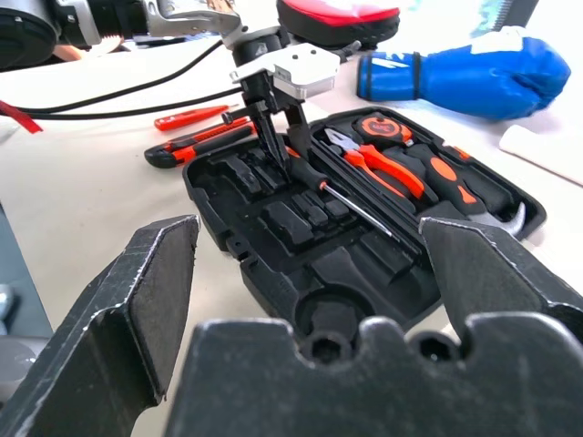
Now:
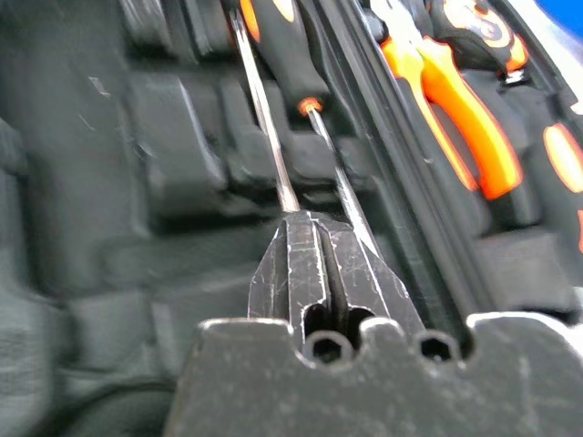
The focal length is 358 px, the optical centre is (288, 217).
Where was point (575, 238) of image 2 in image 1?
[459, 198]
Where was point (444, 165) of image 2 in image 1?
[391, 189]
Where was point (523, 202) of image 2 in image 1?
[433, 195]
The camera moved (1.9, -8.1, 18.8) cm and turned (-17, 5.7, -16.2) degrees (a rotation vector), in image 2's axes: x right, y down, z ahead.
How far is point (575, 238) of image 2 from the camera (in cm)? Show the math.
Match in image 1: (459, 198)
Lens distortion: small
With the camera's turn undone = (459, 198) rotated by (17, -5.7, 16.2) degrees = (437, 136)
Parallax in x = 437 − 575 = -138 px
Pixels from centre = 437 − 288 = 149 px
Depth = (focal length × move right − pixels from centre × move ahead) / parallax = (358 × 1.9 − 149 × 18.8) / (-138) = (680.2 − 2801.2) / (-138) = -2121 / (-138) = 15.4 cm
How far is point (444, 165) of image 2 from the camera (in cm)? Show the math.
Match in image 1: (391, 189)
Lens distortion: small
With the camera's turn undone = (391, 189) rotated by (17, -5.7, 16.2) degrees = (377, 107)
Parallax in x = 377 − 444 = -67 px
Pixels from centre = 377 − 288 = 89 px
Depth = (focal length × move right − pixels from centre × move ahead) / parallax = (358 × 1.9 − 89 × 18.8) / (-67) = (680.2 − 1673.2) / (-67) = -993 / (-67) = 14.8 cm
